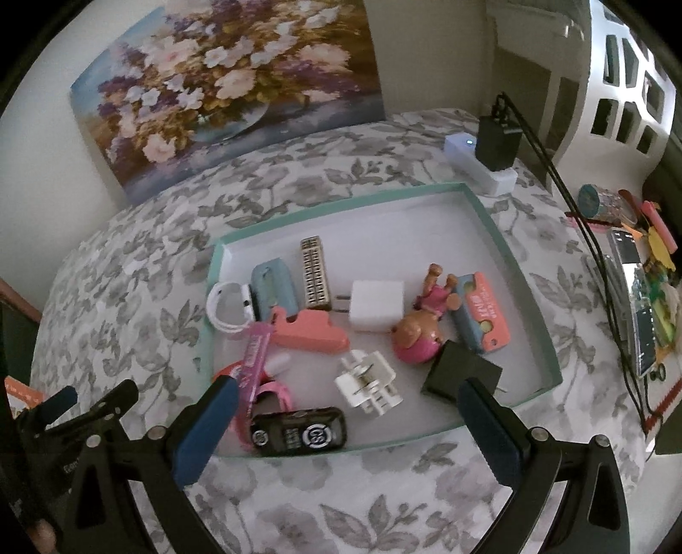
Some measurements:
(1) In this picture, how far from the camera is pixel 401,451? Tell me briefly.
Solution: I'd say 17.5 cm.
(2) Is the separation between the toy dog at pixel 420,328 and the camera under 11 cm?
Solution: nope
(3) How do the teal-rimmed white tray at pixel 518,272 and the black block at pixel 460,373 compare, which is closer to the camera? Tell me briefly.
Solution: The black block, it seems.
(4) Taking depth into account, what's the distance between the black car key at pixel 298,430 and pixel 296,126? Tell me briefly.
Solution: Straight line: 46.3 cm.
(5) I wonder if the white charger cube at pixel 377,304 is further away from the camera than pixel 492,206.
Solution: nope
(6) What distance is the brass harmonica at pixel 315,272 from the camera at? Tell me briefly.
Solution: Roughly 24.0 cm from the viewpoint.
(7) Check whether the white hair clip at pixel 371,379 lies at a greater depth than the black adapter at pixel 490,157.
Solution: nope
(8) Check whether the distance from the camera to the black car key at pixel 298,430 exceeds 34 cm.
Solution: nope
